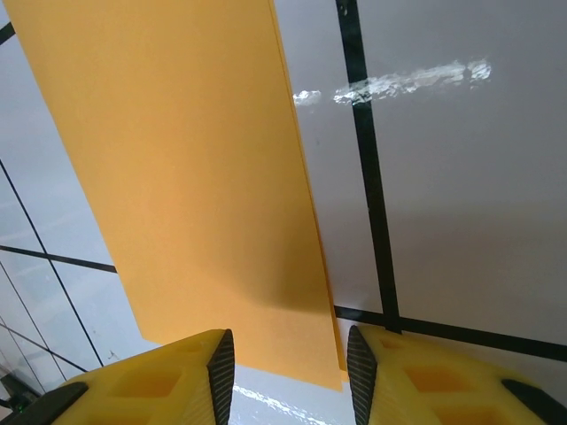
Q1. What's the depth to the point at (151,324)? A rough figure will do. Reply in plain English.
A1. The image puts the point at (151,324) at a depth of 16 centimeters.

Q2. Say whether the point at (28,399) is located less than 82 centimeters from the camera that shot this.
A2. Yep.

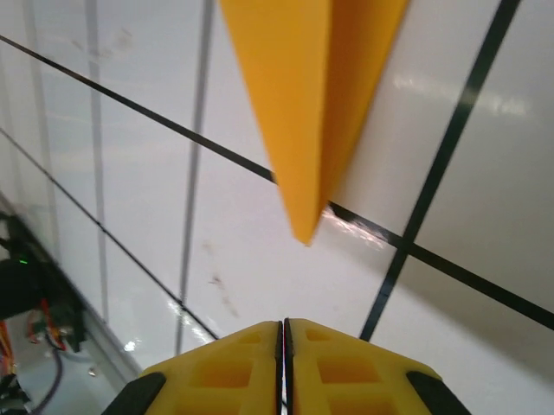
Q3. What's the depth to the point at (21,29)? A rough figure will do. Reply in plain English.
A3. The image puts the point at (21,29) at a depth of 26 centimeters.

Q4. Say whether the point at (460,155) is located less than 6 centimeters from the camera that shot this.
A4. Nope.

